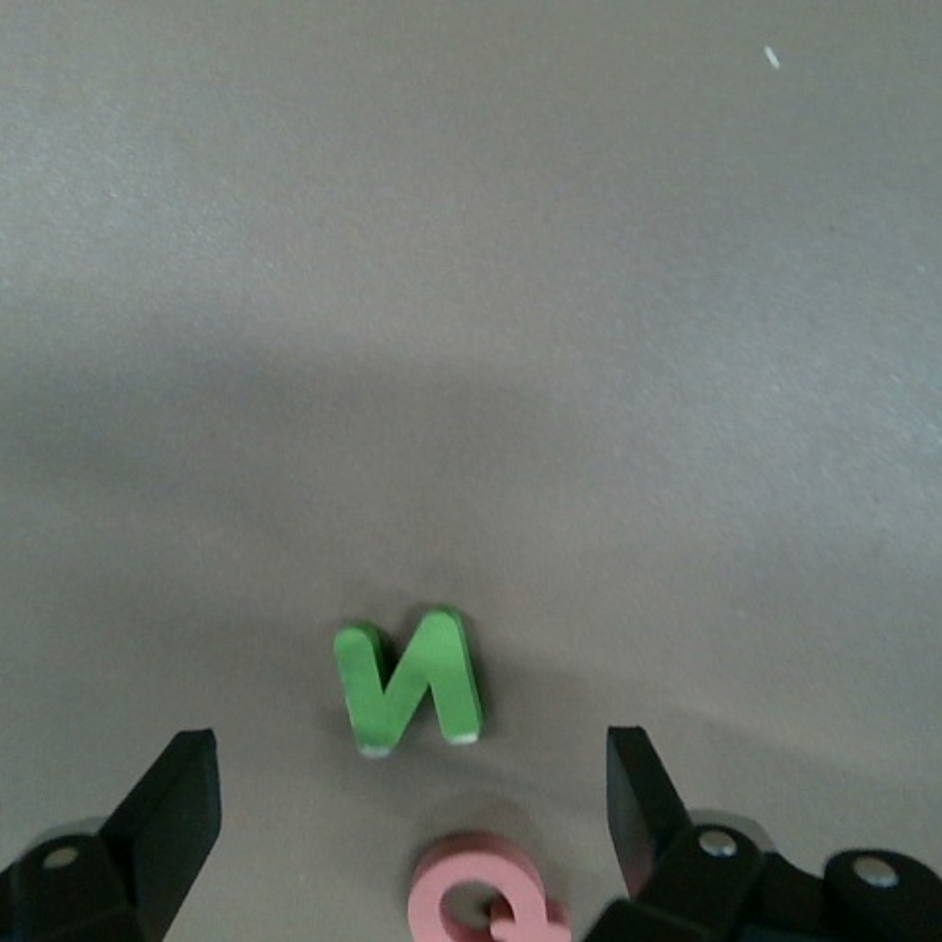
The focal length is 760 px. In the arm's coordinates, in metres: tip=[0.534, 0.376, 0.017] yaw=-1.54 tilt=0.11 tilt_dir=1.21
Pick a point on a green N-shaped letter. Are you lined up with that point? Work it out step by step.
Green N-shaped letter: at (438, 656)
Spot straight below the gripper: (425, 712)
Offset right in the image: about 0.005 m
Offset up in the image: about 0.017 m
Image right, in the arm's axes = (cos(yaw), sin(yaw)) = (cos(-1.54), sin(-1.54)) = (0.031, -1.000)
Image up, in the arm's axes = (-sin(yaw), cos(yaw)) = (1.000, 0.031)
Move = offset right * image right + offset up * image up = 0.005 * (0.031, -1.000) + 0.017 * (1.000, 0.031) = (0.017, -0.004) m
Target = tip + move = (0.534, 0.376) + (0.017, -0.004) = (0.551, 0.372) m
Length of the move = sqrt(0.017^2 + (-0.004)^2) = 0.017 m
Lined up (within 0.02 m)? 0.017 < 0.02, so yes
